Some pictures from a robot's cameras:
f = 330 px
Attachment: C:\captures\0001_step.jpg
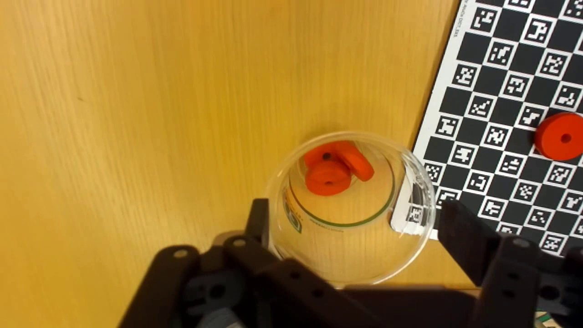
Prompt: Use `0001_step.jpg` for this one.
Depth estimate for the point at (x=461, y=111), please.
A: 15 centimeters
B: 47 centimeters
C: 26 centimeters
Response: C

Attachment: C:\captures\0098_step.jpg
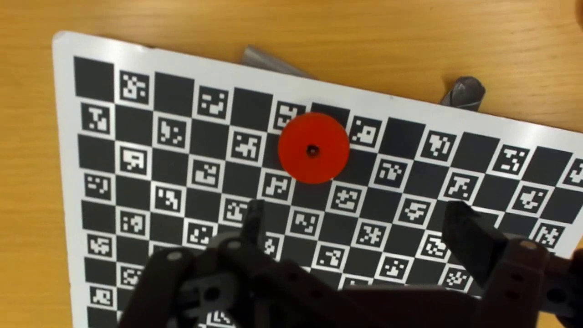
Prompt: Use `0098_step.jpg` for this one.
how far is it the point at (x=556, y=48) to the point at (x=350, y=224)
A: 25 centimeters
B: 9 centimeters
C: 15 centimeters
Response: C

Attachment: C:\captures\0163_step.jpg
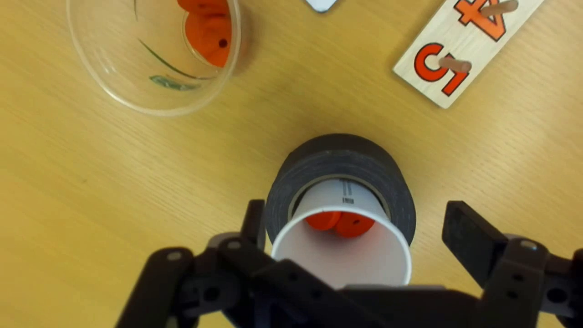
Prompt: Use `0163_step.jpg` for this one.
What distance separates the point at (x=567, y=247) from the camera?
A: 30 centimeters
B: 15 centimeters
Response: A

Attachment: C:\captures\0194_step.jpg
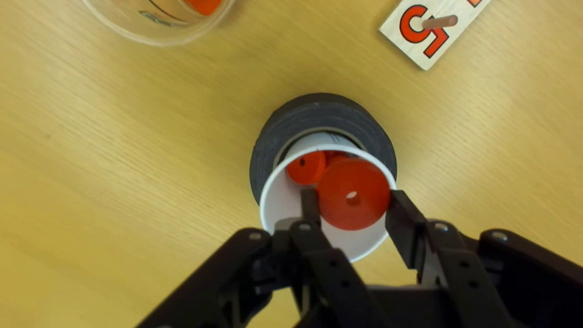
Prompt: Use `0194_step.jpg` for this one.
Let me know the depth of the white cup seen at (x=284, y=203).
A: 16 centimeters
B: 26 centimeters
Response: B

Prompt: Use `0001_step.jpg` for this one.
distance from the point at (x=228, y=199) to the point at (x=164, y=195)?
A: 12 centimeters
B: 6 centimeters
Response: B

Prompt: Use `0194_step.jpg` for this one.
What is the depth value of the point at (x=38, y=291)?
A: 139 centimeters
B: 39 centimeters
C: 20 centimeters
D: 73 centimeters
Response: B

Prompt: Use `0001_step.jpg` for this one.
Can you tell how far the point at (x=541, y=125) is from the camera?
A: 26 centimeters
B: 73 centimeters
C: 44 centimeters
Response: A

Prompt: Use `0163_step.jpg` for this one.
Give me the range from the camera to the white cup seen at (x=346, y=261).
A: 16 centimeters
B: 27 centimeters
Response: B

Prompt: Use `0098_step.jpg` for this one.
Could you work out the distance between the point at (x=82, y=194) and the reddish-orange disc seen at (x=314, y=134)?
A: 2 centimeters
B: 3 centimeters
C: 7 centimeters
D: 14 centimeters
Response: D

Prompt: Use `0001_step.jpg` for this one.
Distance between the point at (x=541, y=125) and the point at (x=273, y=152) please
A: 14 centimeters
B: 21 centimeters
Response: B

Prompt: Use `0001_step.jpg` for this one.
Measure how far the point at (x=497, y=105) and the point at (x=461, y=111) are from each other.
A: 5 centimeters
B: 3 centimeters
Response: B

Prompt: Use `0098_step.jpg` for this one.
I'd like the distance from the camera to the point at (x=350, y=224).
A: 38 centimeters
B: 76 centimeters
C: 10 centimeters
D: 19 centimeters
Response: D

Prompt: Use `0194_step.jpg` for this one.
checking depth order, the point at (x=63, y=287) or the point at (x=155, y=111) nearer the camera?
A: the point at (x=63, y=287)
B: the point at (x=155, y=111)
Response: B

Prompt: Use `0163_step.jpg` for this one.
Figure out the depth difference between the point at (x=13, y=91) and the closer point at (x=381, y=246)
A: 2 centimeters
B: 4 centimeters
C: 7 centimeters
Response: C

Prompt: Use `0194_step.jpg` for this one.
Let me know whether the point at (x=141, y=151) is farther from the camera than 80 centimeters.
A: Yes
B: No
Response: B

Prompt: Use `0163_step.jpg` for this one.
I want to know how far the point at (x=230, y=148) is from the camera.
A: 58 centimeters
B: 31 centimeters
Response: B

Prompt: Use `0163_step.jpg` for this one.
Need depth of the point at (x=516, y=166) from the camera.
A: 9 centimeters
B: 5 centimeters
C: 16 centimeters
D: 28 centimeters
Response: D

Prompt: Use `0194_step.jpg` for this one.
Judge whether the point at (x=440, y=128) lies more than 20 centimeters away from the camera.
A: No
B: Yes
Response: B

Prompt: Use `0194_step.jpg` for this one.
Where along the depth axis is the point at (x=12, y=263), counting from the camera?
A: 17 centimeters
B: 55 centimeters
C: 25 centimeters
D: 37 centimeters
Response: D

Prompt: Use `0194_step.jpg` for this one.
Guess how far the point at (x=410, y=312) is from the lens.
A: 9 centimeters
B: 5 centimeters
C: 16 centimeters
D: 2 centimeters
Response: A

